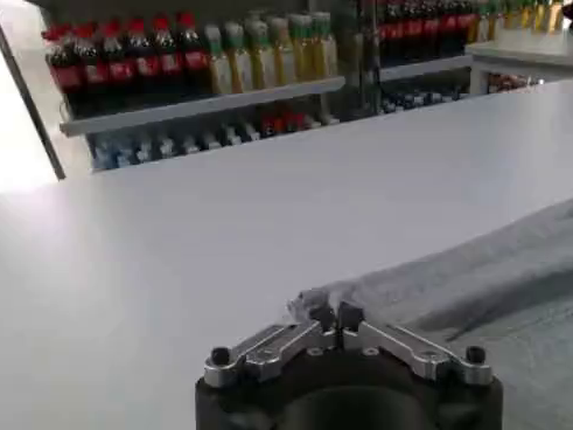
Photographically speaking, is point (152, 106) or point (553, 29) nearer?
point (152, 106)

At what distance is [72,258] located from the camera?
33.4 cm

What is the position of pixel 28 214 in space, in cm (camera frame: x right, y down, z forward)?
(-27.6, 0.0, 43.0)

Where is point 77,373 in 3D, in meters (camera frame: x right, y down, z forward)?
(-0.116, 0.088, 0.221)

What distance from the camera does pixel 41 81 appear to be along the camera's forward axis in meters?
1.423

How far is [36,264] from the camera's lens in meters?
0.334

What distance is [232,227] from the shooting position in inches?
13.63

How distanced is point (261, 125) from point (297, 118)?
13.4cm

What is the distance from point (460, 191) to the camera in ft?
1.147

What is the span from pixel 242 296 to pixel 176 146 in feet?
3.973

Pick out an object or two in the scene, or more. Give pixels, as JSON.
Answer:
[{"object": "grey cloth", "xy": [440, 292]}]

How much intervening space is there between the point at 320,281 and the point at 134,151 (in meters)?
1.260

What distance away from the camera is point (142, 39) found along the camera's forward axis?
3.756 feet

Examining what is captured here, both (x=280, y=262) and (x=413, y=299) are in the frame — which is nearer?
(x=413, y=299)

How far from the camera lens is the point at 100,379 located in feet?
0.705

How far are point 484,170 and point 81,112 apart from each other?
1.161 metres

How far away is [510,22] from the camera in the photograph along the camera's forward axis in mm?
1411

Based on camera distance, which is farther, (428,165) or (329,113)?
(329,113)
